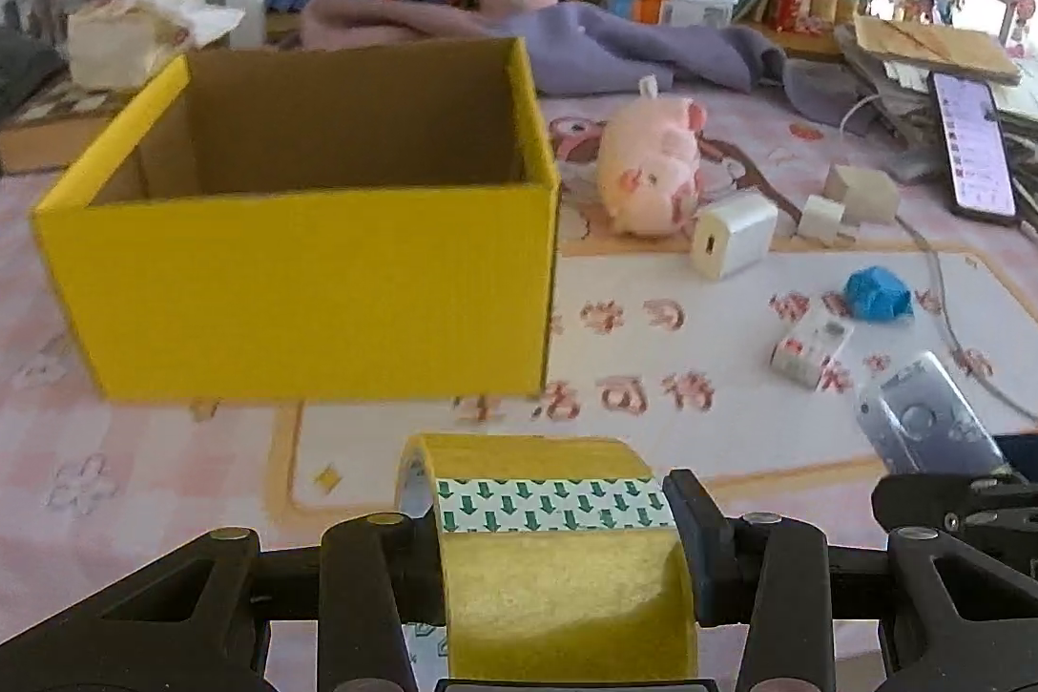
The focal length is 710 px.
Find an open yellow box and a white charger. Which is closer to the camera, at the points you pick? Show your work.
Open yellow box: pixel (301, 286), depth ≈ 28.4 cm
White charger: pixel (730, 233), depth ≈ 41.8 cm
Compare the depths: 28.4 < 41.8
Answer: open yellow box
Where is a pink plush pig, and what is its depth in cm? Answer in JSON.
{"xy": [654, 171], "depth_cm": 44.7}
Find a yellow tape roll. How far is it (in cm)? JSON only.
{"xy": [558, 563], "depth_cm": 10.1}
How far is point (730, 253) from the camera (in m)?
0.429
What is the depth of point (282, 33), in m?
0.682
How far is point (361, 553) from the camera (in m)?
0.088
